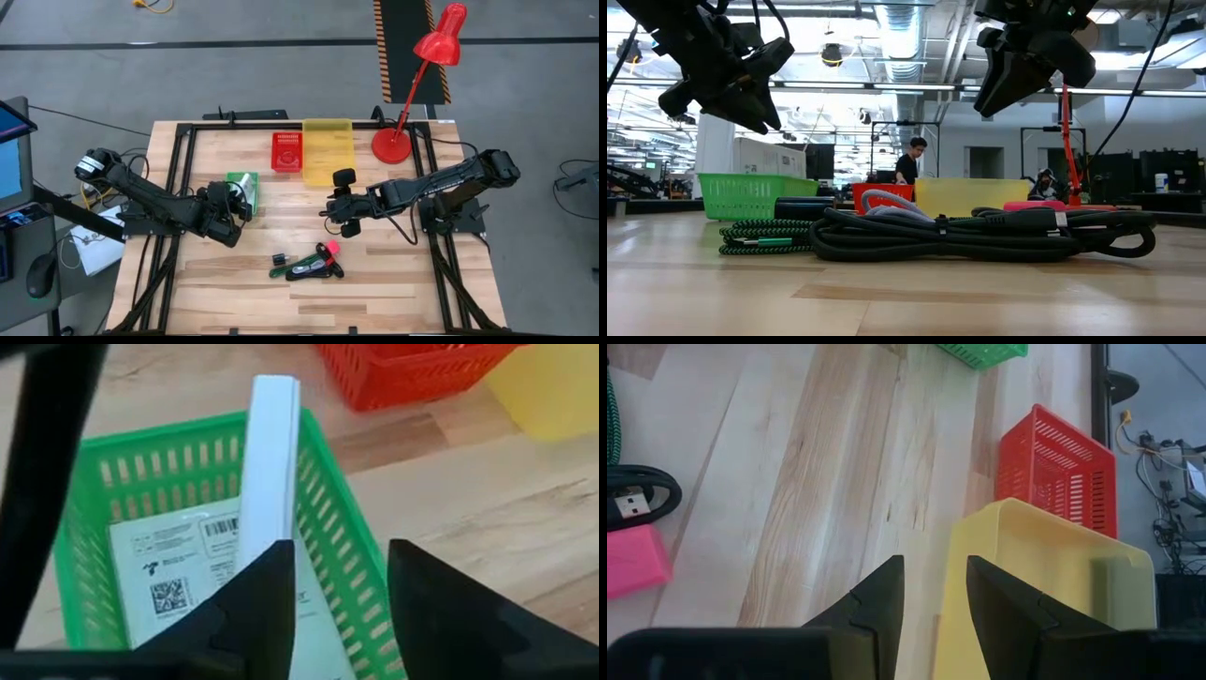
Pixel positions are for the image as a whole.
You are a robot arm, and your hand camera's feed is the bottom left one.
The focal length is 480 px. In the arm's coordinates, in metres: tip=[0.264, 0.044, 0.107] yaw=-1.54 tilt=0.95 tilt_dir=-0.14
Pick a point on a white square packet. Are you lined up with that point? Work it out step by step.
White square packet: at (172, 579)
Going straight down, the gripper lands at: (260, 674)
Error right in the picture: about -0.042 m
Error up in the picture: about 0.026 m
Picture right, in the arm's axes = (cos(yaw), sin(yaw)) = (cos(-1.54), sin(-1.54)) = (0.031, -1.000)
Picture up, in the arm's axes = (-sin(yaw), cos(yaw)) = (1.000, 0.031)
Move = error right * picture right + error up * picture up = -0.042 * (0.031, -1.000) + 0.026 * (1.000, 0.031) = (0.025, 0.043) m
New position = tip + move = (0.264, 0.044) + (0.025, 0.043) = (0.289, 0.087) m
Distance to move = sqrt(0.025^2 + 0.043^2) = 0.050 m
Lined up (within 0.02 m)? 0.050 >= 0.02, so no
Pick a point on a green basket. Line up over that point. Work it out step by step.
Green basket: at (335, 510)
Going straight down, the gripper lands at: (260, 674)
Error right in the picture: about 0.022 m
Error up in the picture: about 0.056 m
Picture right, in the arm's axes = (cos(yaw), sin(yaw)) = (cos(-1.54), sin(-1.54)) = (0.031, -1.000)
Picture up, in the arm's axes = (-sin(yaw), cos(yaw)) = (1.000, 0.031)
Move = error right * picture right + error up * picture up = 0.022 * (0.031, -1.000) + 0.056 * (1.000, 0.031) = (0.057, -0.020) m
New position = tip + move = (0.264, 0.044) + (0.057, -0.020) = (0.321, 0.024) m
Distance to move = sqrt(0.057^2 + (-0.020)^2) = 0.060 m
Lined up before the move (within 0.02 m)? 0.060 >= 0.02, so no
